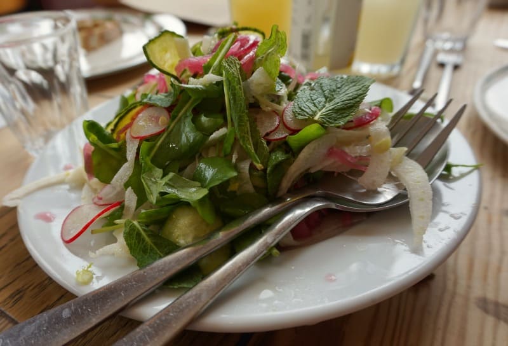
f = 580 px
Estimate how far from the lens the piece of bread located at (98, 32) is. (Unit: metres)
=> 0.616 m
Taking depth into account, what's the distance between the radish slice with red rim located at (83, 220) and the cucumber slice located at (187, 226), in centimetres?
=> 6.0 cm
